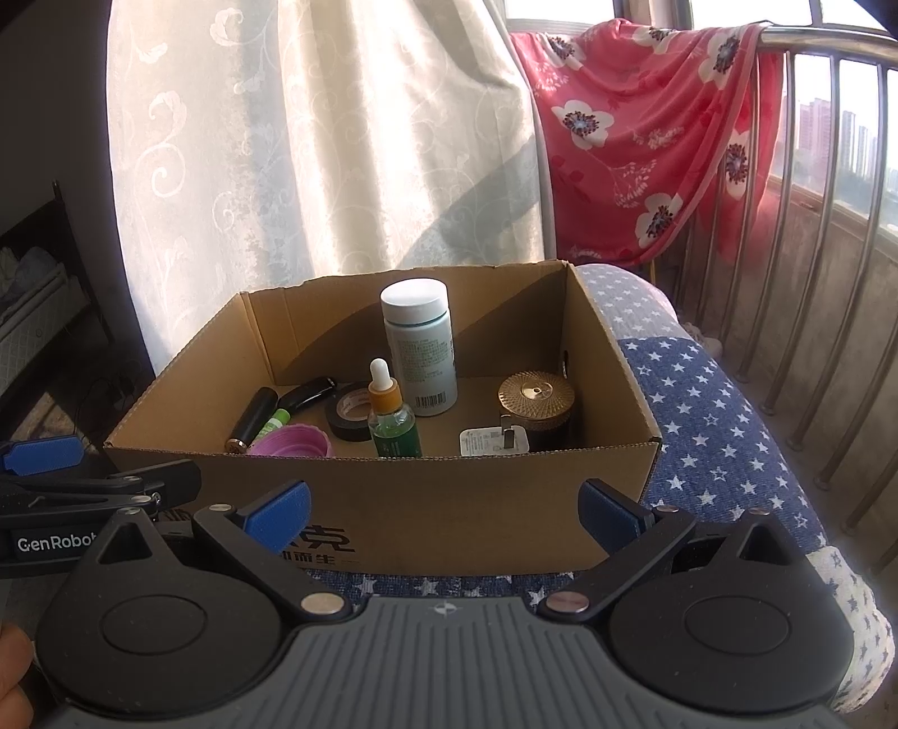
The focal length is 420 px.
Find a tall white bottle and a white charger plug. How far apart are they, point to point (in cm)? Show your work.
Tall white bottle: pixel (419, 347), depth ≈ 31.7 cm
White charger plug: pixel (494, 441), depth ≈ 26.0 cm
Difference in the image plane ≈ 8.1 cm
Depth difference = 31.7 - 26.0 = 5.7 cm
Straight-line distance = sqrt(difference in the image plane^2 + depth difference^2) = sqrt(8.1^2 + 5.7^2) = 9.9 cm
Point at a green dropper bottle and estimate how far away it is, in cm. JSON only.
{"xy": [391, 418], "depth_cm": 26.9}
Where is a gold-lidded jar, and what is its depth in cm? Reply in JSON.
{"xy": [536, 406], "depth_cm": 29.0}
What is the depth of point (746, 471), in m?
0.256
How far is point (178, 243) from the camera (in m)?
0.448
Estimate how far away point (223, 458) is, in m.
0.182
